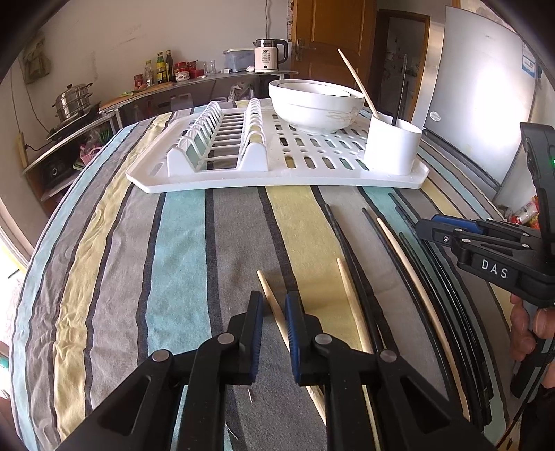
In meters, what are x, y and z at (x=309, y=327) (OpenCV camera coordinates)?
(0.015, 0.037, 0.087)

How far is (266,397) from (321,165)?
8.86 inches

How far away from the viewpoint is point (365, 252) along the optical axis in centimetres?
15.9

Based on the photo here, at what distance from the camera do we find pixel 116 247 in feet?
0.503

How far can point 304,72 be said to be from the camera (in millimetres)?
1137

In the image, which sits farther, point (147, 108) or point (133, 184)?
point (147, 108)

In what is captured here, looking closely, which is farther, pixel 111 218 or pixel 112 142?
pixel 112 142

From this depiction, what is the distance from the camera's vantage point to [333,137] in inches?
11.65

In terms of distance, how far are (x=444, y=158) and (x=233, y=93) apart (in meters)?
1.416

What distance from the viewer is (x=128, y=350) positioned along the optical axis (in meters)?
0.100

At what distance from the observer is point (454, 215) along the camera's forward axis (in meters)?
0.202

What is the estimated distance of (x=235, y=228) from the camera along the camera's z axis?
17.1cm

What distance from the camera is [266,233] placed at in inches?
6.62

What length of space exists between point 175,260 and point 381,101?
3752 mm

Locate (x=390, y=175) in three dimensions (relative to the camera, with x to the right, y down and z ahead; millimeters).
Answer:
(136, -80, 218)

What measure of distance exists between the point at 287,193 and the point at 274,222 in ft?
0.136

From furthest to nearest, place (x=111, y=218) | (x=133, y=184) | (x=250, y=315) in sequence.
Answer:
(x=133, y=184) > (x=111, y=218) > (x=250, y=315)

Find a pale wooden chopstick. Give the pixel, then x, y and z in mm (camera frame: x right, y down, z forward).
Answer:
(276, 312), at (1, 43, 126)
